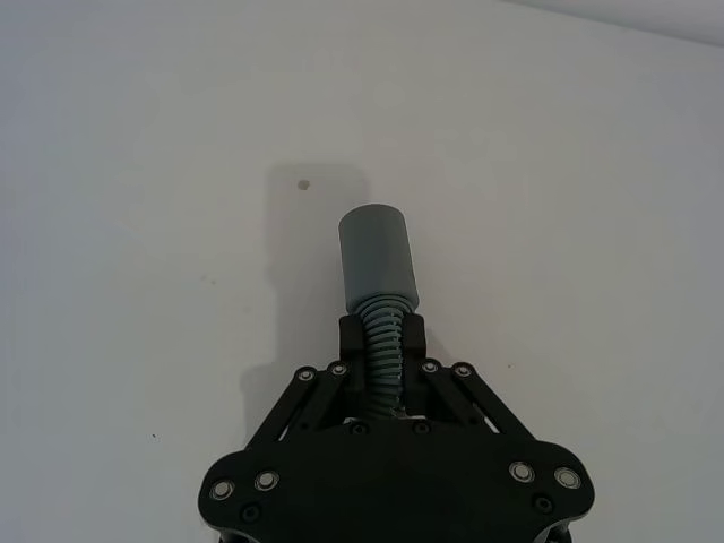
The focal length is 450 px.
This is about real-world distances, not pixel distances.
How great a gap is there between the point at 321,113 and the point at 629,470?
0.634 ft

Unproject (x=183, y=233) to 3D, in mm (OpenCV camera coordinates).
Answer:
(-76, -16, 186)

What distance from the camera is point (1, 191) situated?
19.4 centimetres

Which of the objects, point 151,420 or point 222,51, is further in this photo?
point 222,51

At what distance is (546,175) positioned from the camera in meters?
0.200

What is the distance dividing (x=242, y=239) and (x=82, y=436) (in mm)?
93

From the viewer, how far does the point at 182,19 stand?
0.231 meters

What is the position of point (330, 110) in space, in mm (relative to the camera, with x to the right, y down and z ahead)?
(-16, -77, 211)

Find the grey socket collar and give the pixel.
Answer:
(380,255)

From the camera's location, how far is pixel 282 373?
0.561 feet

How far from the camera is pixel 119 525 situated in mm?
149

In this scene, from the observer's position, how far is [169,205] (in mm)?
192

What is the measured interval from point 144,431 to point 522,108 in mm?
214

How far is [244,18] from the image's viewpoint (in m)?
0.232

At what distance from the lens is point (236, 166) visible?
0.198m

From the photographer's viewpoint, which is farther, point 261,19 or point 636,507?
point 261,19

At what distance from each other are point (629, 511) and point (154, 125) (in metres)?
0.250
